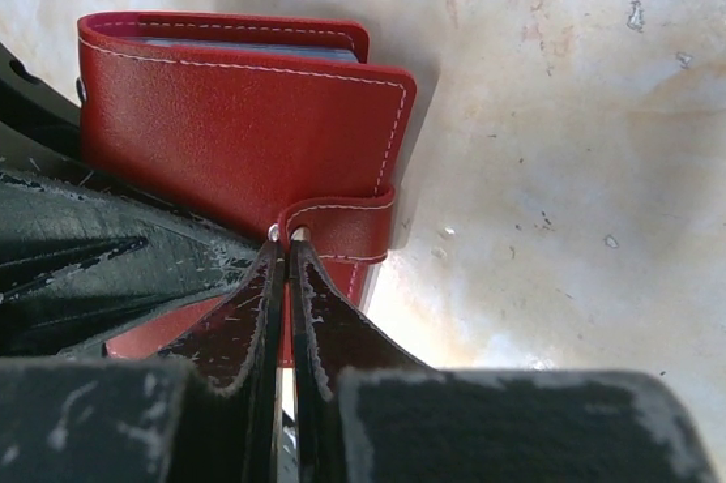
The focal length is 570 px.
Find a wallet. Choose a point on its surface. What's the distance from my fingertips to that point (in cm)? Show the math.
Where the fingertips would meet: at (289, 251), depth ≈ 14.9 cm
Wallet: at (244, 118), depth ≈ 13.5 cm
Ahead = object depth - fingertip depth = 13.5 - 14.9 = -1.4 cm
Right of the fingertips ≈ -1.0 cm
Down from the fingertips ≈ -3.4 cm
Distance = √(ahead² + right² + down²) = √((-1.4)² + (-1.0)² + (-3.4)²) = 3.8 cm
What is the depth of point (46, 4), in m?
0.28
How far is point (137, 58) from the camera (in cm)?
12.7
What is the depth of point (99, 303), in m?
0.15
